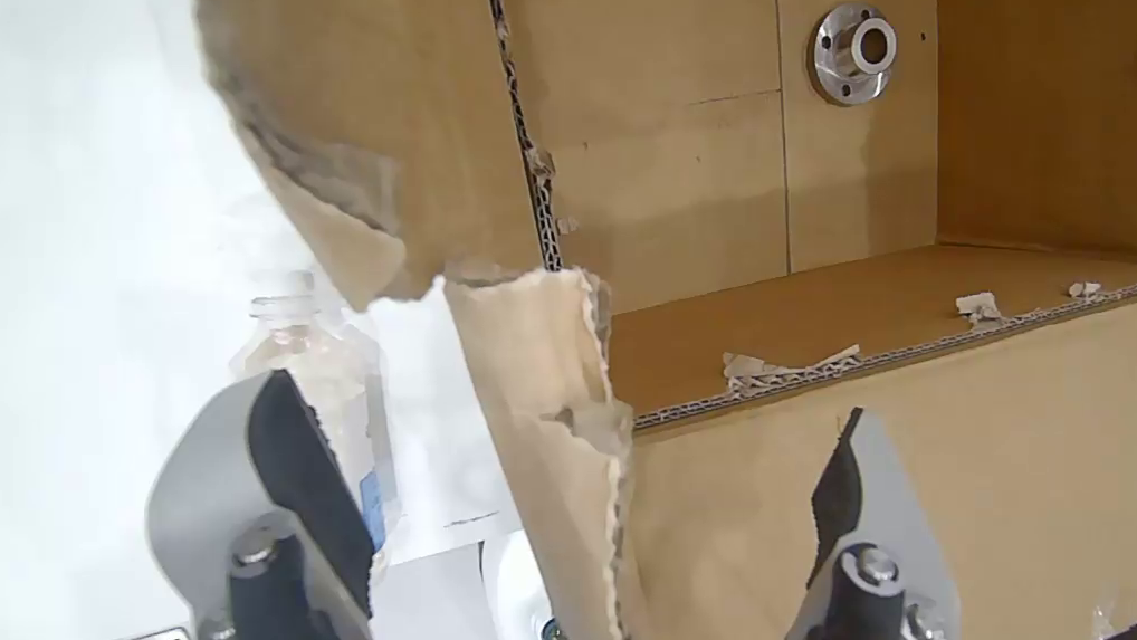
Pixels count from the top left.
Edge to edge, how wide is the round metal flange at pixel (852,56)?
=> 5.0 centimeters or so.
